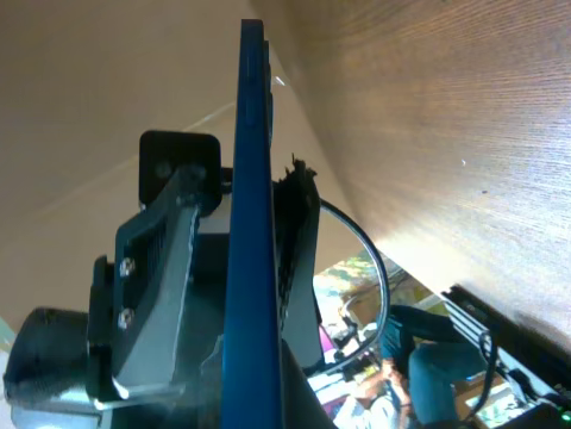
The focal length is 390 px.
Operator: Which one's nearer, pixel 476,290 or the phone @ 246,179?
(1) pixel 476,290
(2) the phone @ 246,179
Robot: (2)
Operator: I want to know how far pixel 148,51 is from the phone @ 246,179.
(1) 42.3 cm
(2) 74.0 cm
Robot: (2)
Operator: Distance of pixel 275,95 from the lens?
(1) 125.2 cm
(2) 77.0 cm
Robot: (2)
